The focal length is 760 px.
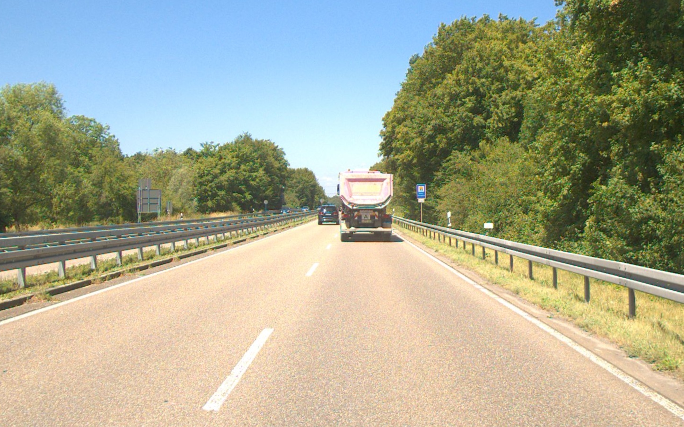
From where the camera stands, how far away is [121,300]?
13028 mm

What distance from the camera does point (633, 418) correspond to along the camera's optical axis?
5.55 m

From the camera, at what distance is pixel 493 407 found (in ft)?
19.3

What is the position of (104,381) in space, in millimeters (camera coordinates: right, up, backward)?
(-2112, -1424, -6891)

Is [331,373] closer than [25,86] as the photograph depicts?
Yes

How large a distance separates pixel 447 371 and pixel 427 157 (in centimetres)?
5305

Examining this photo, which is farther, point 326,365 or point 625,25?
point 625,25

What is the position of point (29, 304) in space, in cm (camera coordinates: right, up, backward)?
(-505, -139, -1251)

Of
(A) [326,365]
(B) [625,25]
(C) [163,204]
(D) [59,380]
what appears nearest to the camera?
(D) [59,380]

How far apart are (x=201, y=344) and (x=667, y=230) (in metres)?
9.98

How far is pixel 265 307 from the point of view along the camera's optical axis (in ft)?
39.1

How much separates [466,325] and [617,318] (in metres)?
1.94

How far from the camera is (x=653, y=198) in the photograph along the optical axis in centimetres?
1501

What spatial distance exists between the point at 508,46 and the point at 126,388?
160 feet

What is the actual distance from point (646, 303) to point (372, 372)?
6.81 meters

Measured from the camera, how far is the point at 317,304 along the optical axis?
12.3 metres

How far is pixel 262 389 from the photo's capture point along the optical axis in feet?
21.3

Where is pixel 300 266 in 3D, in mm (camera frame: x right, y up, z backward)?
(-1093, -1336, -20280)

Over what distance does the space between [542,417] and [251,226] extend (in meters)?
38.8

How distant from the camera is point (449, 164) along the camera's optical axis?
4893 centimetres

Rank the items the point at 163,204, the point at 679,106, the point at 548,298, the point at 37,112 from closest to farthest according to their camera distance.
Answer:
the point at 548,298, the point at 679,106, the point at 37,112, the point at 163,204

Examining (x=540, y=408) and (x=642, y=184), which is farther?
(x=642, y=184)

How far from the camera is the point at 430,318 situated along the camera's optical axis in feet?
34.9
